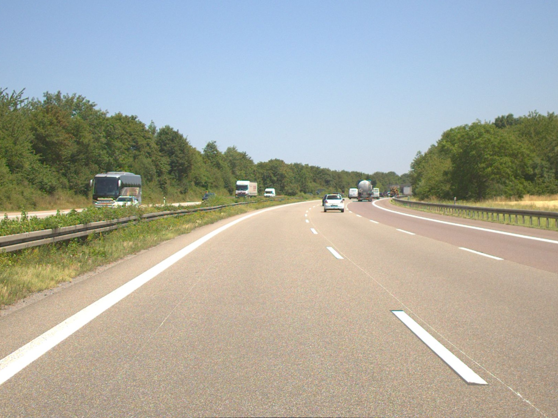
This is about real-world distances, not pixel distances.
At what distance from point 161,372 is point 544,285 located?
11336 mm

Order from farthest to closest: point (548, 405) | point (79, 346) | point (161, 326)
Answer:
1. point (161, 326)
2. point (79, 346)
3. point (548, 405)

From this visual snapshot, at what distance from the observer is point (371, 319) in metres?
14.5

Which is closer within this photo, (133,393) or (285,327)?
(133,393)

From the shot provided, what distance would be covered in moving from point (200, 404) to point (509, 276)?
14.4m

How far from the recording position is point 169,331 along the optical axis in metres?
13.1

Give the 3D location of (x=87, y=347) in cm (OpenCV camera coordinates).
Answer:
(-189, 135, 1173)

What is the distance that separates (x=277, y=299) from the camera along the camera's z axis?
17.2 metres

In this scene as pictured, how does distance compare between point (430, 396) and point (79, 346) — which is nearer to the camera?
point (430, 396)

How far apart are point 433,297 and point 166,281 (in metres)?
5.00

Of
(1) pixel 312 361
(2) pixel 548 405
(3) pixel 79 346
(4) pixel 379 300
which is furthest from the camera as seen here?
(4) pixel 379 300

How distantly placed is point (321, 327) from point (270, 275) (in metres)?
8.24

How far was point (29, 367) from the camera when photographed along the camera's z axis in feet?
34.0

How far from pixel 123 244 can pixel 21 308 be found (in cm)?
1501

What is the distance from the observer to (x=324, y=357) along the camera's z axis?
11215 millimetres

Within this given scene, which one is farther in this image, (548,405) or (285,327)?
(285,327)

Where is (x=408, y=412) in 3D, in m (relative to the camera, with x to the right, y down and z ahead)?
(0.91, 1.43, 8.42)

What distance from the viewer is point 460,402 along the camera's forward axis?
8.80 m

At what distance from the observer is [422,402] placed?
8.81m

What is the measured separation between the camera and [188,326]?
1359 cm

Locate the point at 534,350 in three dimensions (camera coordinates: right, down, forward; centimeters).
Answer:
(252, 138, 1180)

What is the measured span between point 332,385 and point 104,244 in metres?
21.7

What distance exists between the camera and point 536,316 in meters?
15.0
